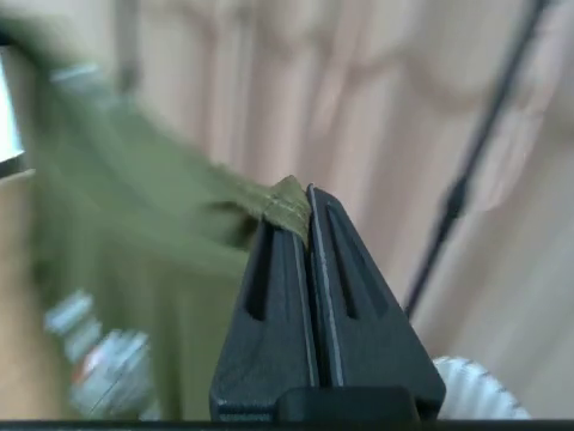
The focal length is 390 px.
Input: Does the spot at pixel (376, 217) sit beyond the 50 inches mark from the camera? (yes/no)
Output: no
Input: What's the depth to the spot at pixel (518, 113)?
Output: 26.0 inches
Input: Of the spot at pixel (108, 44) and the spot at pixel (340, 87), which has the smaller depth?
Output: the spot at pixel (340, 87)
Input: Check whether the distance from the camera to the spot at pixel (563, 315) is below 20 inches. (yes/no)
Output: no
